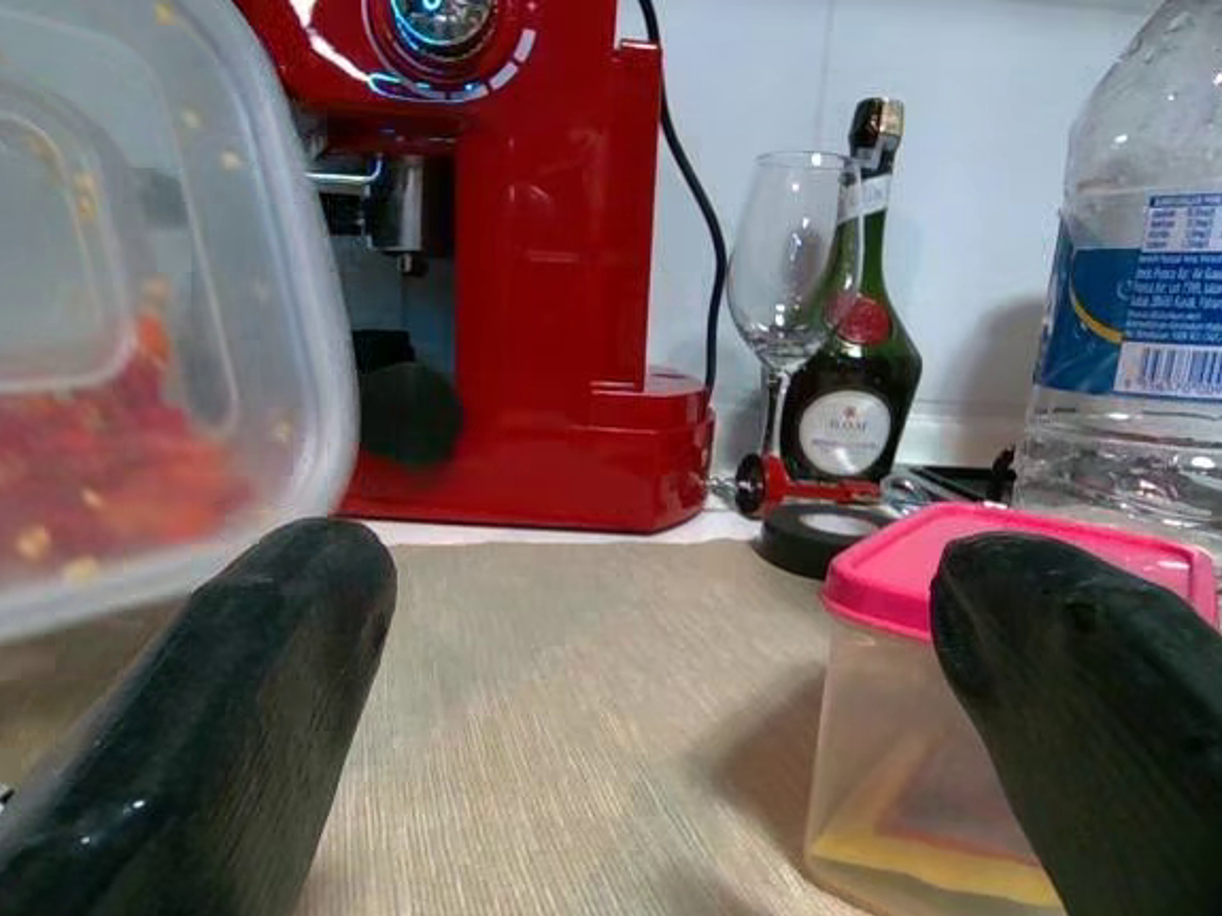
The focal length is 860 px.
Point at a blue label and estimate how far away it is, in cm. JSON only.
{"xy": [1174, 317], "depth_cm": 20.1}
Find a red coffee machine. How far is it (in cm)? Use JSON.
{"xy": [479, 132], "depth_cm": 39.6}
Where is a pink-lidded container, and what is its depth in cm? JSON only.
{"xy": [912, 829], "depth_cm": 16.2}
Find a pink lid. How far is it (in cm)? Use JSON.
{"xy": [880, 579], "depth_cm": 16.4}
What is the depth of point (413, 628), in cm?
29.8
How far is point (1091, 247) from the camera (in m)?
0.215
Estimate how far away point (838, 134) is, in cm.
60.7
